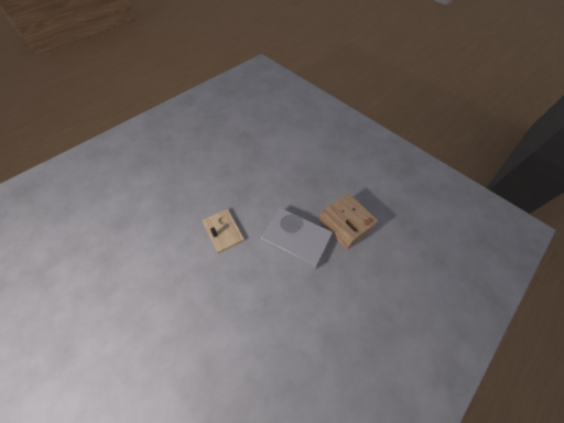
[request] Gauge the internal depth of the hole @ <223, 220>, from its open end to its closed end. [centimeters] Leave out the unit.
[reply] 0.5
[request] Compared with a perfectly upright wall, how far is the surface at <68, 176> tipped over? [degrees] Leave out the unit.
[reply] 90
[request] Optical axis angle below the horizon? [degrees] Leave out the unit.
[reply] 59
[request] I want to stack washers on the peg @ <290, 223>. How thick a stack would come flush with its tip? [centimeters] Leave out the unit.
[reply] 0.6
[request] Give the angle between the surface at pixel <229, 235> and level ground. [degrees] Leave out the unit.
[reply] 0
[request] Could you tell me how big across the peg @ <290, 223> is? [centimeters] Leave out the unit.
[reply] 3.5
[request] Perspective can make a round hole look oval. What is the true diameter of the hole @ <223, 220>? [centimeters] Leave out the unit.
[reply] 1.7
